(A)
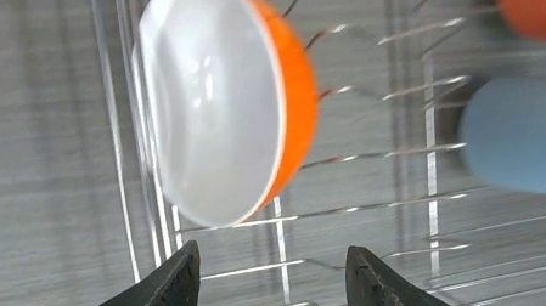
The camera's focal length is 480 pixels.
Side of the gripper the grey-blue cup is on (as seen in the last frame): right
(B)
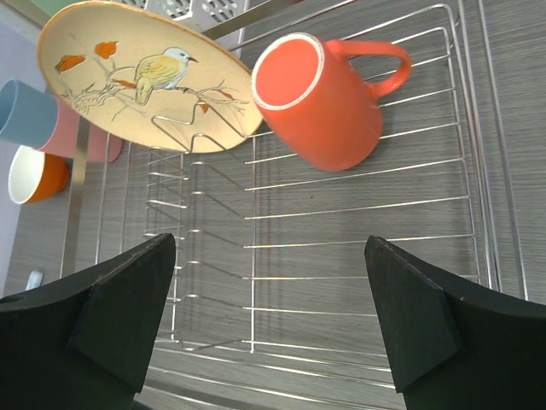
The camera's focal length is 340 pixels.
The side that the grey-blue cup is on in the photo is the left.
